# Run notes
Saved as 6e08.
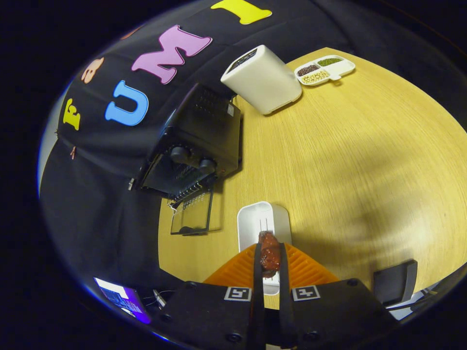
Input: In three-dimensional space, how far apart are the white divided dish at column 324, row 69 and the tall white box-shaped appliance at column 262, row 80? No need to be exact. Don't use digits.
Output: One hundred seventy-eight millimetres
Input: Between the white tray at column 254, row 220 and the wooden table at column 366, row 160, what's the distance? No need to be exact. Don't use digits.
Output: Two hundred nine millimetres
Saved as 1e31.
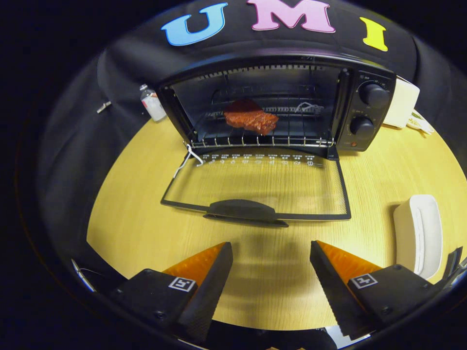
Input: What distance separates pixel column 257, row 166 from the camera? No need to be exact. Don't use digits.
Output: Two hundred sixty-four millimetres
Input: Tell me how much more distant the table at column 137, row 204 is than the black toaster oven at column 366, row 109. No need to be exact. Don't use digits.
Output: One hundred seventy-seven millimetres
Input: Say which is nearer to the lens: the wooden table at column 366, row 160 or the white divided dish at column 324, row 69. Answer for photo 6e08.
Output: The wooden table
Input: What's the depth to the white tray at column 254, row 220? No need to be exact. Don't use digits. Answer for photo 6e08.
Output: Two hundred sixty millimetres
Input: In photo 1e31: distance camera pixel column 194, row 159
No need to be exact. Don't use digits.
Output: Three hundred twenty millimetres
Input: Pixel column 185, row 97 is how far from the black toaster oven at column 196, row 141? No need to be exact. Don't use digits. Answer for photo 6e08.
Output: One hundred fifty-five millimetres
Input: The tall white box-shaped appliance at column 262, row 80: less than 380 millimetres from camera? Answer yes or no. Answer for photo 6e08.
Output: Yes
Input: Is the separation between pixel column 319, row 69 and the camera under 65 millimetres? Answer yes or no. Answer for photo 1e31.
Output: No
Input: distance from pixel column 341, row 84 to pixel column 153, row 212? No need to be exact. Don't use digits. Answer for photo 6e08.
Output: One thousand two hundred ninety-five millimetres
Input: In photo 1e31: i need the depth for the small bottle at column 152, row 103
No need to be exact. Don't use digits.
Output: Four hundred forty-four millimetres
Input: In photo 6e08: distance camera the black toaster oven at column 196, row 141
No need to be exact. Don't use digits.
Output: Two hundred ninety-six millimetres
